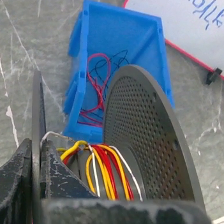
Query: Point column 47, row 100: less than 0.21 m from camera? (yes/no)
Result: No
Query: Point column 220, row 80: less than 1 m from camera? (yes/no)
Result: Yes
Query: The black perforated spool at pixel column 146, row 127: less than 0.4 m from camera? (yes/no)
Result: Yes
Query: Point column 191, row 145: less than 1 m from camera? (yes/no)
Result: Yes
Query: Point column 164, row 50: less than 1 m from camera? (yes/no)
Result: Yes
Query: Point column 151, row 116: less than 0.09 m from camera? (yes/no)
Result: No
